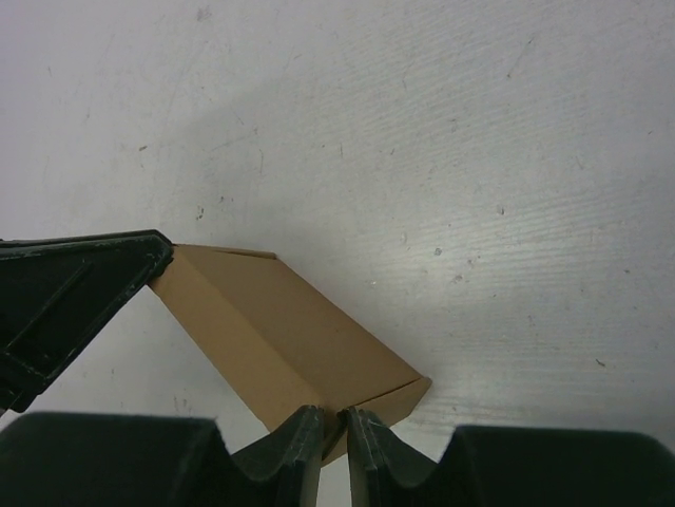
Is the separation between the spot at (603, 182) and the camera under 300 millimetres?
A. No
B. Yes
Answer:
B
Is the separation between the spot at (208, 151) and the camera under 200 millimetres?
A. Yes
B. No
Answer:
B
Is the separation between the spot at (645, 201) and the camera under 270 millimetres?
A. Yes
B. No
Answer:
A
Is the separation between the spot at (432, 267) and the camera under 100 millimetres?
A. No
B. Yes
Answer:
A
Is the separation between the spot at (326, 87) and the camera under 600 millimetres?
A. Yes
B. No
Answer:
A
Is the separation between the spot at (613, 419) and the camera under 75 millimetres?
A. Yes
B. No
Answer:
B
